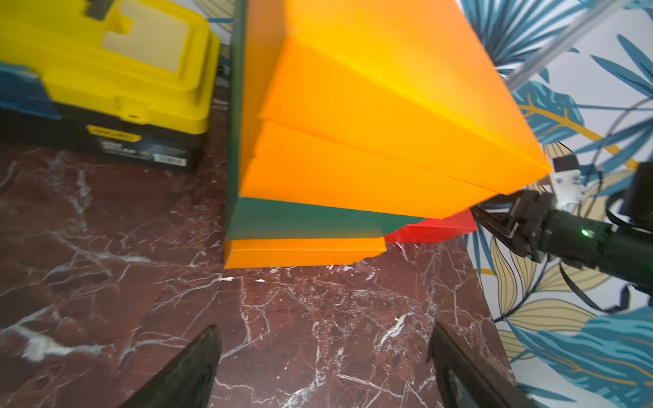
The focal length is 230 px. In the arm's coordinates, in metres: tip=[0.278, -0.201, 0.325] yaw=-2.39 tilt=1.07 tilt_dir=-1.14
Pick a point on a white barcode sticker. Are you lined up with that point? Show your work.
White barcode sticker: at (166, 159)
Spot straight below the gripper: (217, 339)
Gap right in the image ≈ -0.129 m
Gap up in the image ≈ 0.230 m
Image right, in the arm's axes = (cos(yaw), sin(yaw)) = (cos(-2.39), sin(-2.39)) = (-0.731, -0.683)
Image up, in the arm's axes = (-sin(yaw), cos(yaw)) = (0.683, -0.731)
Move = gap right · image right + gap up · image up = -0.129 · (-0.731, -0.683) + 0.230 · (0.683, -0.731) = (0.251, -0.080) m
New position = tip + move = (0.278, -0.201) + (0.251, -0.080) = (0.529, -0.281) m
Length of the move = √(0.251² + (-0.080)²) = 0.263 m
Lined up (within 0.02 m)? 0.263 ≥ 0.02, so no
